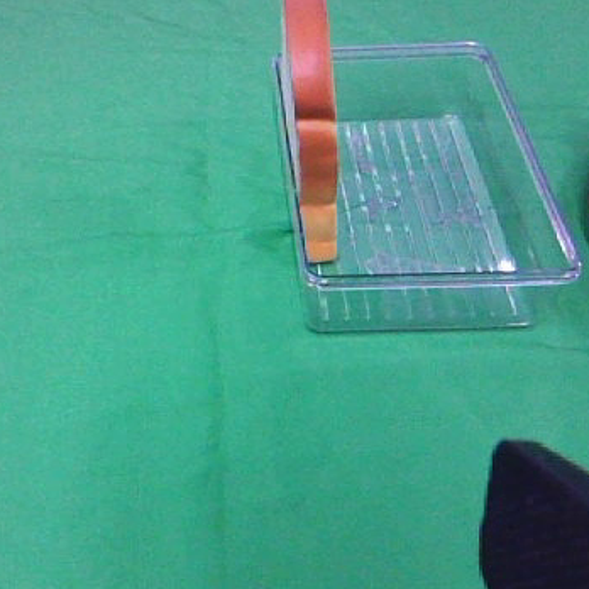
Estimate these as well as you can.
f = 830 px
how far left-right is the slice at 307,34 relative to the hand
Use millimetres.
right: 66
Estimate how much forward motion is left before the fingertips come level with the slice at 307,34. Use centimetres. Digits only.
31.2
